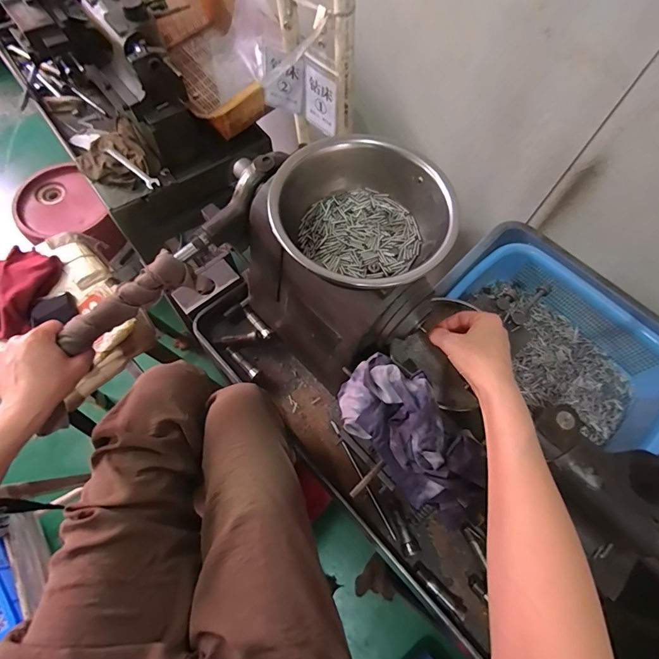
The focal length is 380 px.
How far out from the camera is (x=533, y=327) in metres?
0.653

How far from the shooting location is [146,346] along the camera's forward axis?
0.712 meters

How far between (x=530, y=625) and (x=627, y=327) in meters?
0.523

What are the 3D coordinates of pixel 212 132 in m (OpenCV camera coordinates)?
(-0.244, -0.410, 0.801)

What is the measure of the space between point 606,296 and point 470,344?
358 millimetres

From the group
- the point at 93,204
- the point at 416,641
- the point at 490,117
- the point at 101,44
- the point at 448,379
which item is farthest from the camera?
the point at 93,204

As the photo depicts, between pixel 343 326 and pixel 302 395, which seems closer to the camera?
pixel 343 326

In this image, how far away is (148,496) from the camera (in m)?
0.434

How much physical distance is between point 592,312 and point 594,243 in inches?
6.27

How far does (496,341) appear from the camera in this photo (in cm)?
37.6

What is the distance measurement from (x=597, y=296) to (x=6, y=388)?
0.769 metres

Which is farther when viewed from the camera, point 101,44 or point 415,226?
point 101,44

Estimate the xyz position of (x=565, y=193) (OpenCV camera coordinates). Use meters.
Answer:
(0.415, -0.240, 0.678)

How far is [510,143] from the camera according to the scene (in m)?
0.697

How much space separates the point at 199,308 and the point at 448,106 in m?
0.604

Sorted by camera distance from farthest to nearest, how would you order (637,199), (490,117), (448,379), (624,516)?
1. (490,117)
2. (637,199)
3. (448,379)
4. (624,516)

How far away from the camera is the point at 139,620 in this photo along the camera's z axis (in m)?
0.387

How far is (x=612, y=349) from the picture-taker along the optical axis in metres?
0.632

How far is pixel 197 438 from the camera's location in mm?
498

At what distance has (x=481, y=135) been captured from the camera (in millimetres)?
724

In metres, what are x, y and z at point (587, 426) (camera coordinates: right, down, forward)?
(0.397, 0.149, 0.592)

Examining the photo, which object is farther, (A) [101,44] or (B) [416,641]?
(B) [416,641]

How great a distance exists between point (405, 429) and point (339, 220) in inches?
9.26
